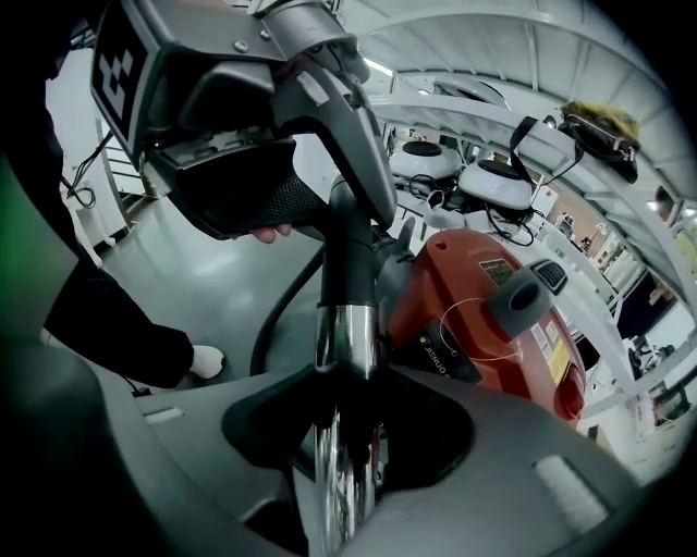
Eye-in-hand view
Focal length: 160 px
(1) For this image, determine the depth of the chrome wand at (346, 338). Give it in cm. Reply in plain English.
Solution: I'd estimate 9.6 centimetres.
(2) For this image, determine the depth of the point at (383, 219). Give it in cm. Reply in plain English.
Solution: I'd estimate 10.8 centimetres.
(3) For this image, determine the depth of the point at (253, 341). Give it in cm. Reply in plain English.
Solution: I'd estimate 48.4 centimetres.
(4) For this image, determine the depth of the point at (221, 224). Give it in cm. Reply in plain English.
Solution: I'd estimate 7.6 centimetres.
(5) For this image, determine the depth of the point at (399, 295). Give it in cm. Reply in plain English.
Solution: I'd estimate 17.0 centimetres.
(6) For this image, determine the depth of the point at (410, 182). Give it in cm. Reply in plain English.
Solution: I'd estimate 59.6 centimetres.
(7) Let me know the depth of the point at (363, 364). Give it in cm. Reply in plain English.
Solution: Roughly 9.4 centimetres.
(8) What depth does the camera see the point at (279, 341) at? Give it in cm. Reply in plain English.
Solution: About 49.9 centimetres.
